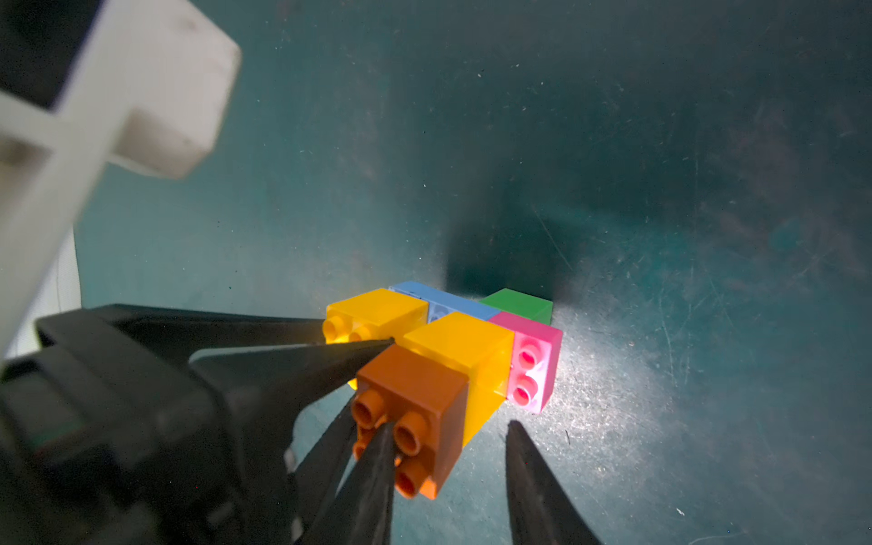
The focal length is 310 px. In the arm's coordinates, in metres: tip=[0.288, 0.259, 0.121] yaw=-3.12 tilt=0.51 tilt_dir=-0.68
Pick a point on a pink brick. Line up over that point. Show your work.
Pink brick: pixel (537, 337)
Where the gripper would land: (443, 442)
Error right in the image ~ 0.021 m
Error up in the image ~ 0.019 m
Image right, in the arm's axes = (cos(yaw), sin(yaw)) = (cos(-3.12), sin(-3.12)) = (-1.000, -0.022)
Image up, in the arm's axes = (-sin(yaw), cos(yaw)) = (0.022, -1.000)
Move = error right * image right + error up * image up = 0.021 * (-1.000, -0.022) + 0.019 * (0.022, -1.000) = (-0.021, -0.019) m
Target = tip + move = (0.288, 0.259) + (-0.021, -0.019) = (0.267, 0.240) m
Distance to move = sqrt((-0.021)**2 + (-0.019)**2) = 0.028 m
Lined up already (within 0.02 m)? 0.028 >= 0.02, so no
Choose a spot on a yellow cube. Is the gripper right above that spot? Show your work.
Yellow cube: pixel (470, 345)
Where the gripper would land: (443, 442)
Error right in the image ~ 0.000 m
Error up in the image ~ 0.021 m
Image right, in the arm's axes = (cos(yaw), sin(yaw)) = (cos(-3.12), sin(-3.12)) = (-1.000, -0.022)
Image up, in the arm's axes = (-sin(yaw), cos(yaw)) = (0.022, -1.000)
Move = error right * image right + error up * image up = 0.000 * (-1.000, -0.022) + 0.021 * (0.022, -1.000) = (0.000, -0.021) m
Target = tip + move = (0.288, 0.259) + (0.000, -0.021) = (0.288, 0.238) m
Distance to move = sqrt(0.000**2 + (-0.021)**2) = 0.021 m
Lined up (within 0.02 m)? 0.021 >= 0.02, so no
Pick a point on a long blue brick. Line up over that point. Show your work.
Long blue brick: pixel (446, 303)
Where the gripper would land: (443, 442)
Error right in the image ~ -0.024 m
Error up in the image ~ 0.025 m
Image right, in the arm's axes = (cos(yaw), sin(yaw)) = (cos(-3.12), sin(-3.12)) = (-1.000, -0.022)
Image up, in the arm's axes = (-sin(yaw), cos(yaw)) = (0.022, -1.000)
Move = error right * image right + error up * image up = -0.024 * (-1.000, -0.022) + 0.025 * (0.022, -1.000) = (0.025, -0.024) m
Target = tip + move = (0.288, 0.259) + (0.025, -0.024) = (0.313, 0.235) m
Distance to move = sqrt(0.025**2 + (-0.024)**2) = 0.035 m
Lined up already (within 0.02 m)? 0.035 >= 0.02, so no
